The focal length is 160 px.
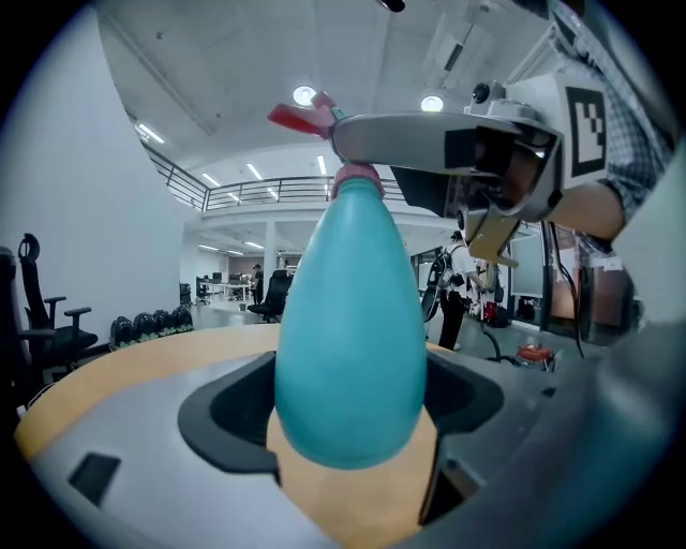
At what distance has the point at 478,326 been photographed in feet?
8.580

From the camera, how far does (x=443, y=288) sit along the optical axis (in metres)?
1.352

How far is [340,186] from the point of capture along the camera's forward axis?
0.086 meters

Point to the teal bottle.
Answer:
(348, 354)

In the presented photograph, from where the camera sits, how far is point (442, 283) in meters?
1.350

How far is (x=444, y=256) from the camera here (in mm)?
1398

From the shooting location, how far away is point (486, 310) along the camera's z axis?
8.758 feet

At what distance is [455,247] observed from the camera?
1.337 metres

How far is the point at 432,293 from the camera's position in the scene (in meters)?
1.430
